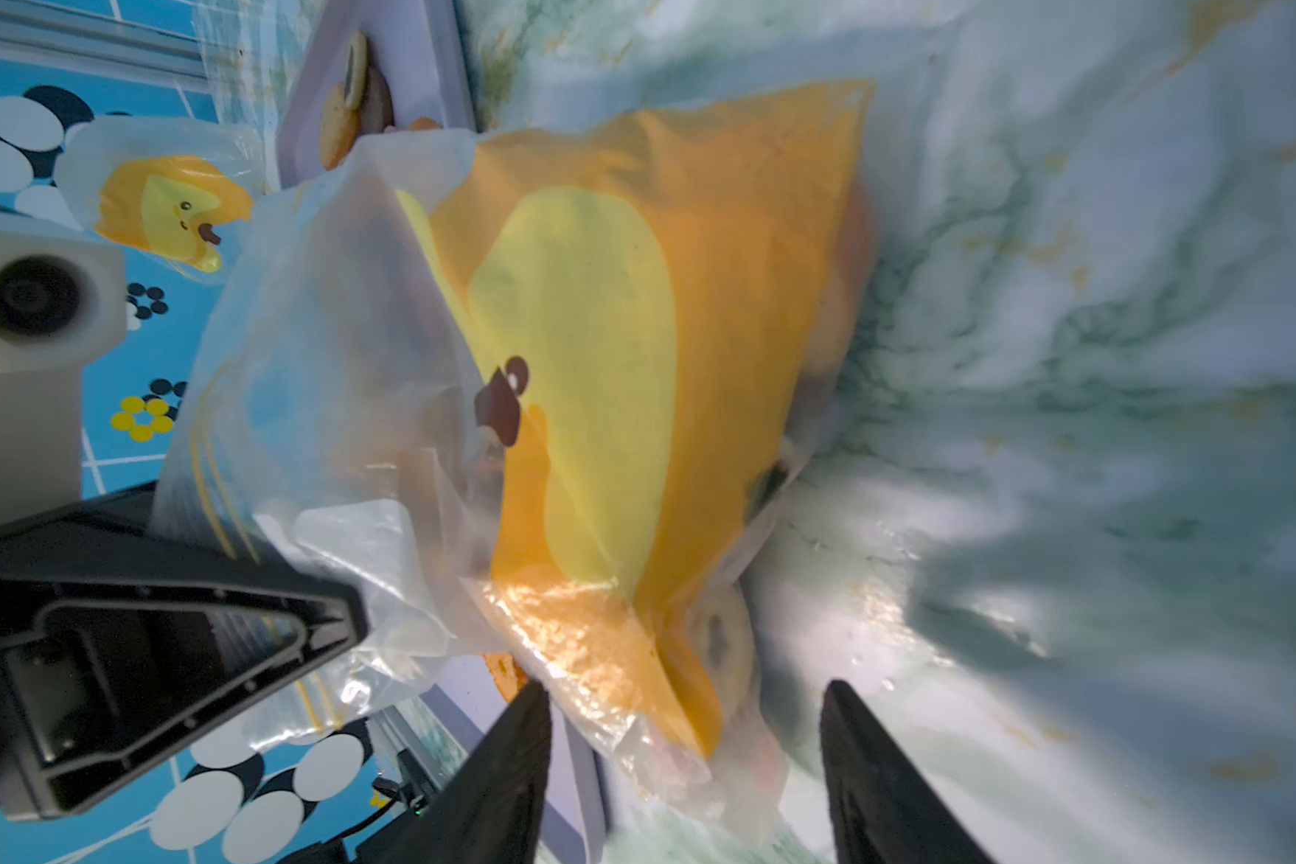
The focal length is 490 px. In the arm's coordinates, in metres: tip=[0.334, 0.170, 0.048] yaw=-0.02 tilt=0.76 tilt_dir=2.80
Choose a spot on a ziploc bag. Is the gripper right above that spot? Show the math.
Ziploc bag: at (582, 303)
Spot straight below the gripper: (675, 710)
Error right in the picture ≈ -0.018 m
Error up in the picture ≈ 0.071 m
Picture right, in the arm's axes = (cos(yaw), sin(yaw)) = (cos(-0.02), sin(-0.02)) = (1.000, -0.020)
Picture up, in the arm's axes = (-sin(yaw), cos(yaw)) = (0.020, 1.000)
Move = error right * picture right + error up * picture up = -0.018 * (1.000, -0.020) + 0.071 * (0.020, 1.000) = (-0.017, 0.071) m
New position = tip + move = (0.334, 0.170) + (-0.017, 0.071) = (0.317, 0.241) m
Distance to move = sqrt((-0.017)^2 + 0.071^2) = 0.073 m
Lined up (within 0.02 m)? 0.073 >= 0.02, so no
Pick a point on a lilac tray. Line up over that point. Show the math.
Lilac tray: at (401, 26)
Spot straight below the gripper: (675, 710)
Error right in the picture ≈ -0.179 m
Error up in the picture ≈ 0.167 m
Picture right, in the arm's axes = (cos(yaw), sin(yaw)) = (cos(-0.02), sin(-0.02)) = (1.000, -0.020)
Picture up, in the arm's axes = (-sin(yaw), cos(yaw)) = (0.020, 1.000)
Move = error right * picture right + error up * picture up = -0.179 * (1.000, -0.020) + 0.167 * (0.020, 1.000) = (-0.176, 0.171) m
New position = tip + move = (0.334, 0.170) + (-0.176, 0.171) = (0.158, 0.341) m
Distance to move = sqrt((-0.176)^2 + 0.171^2) = 0.245 m
Lined up before moving (within 0.02 m)? 0.245 >= 0.02, so no
